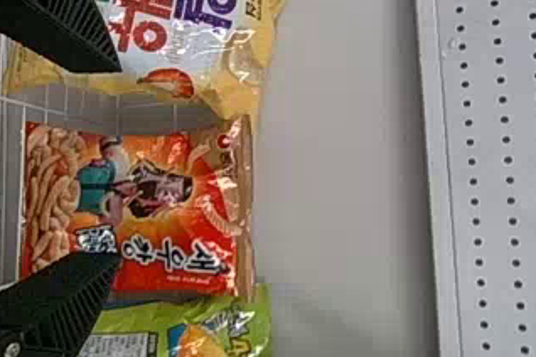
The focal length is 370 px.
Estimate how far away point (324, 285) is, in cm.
34.7
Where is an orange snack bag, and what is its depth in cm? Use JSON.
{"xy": [144, 197], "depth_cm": 30.6}
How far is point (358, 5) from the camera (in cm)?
35.1
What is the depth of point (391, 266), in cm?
32.8
